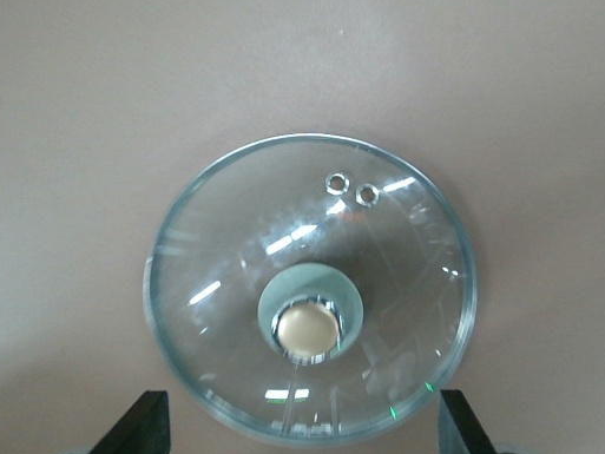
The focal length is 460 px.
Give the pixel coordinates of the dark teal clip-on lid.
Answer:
I can't tell, because I don't see any dark teal clip-on lid.
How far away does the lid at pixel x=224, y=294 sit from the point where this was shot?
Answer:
33.6 cm
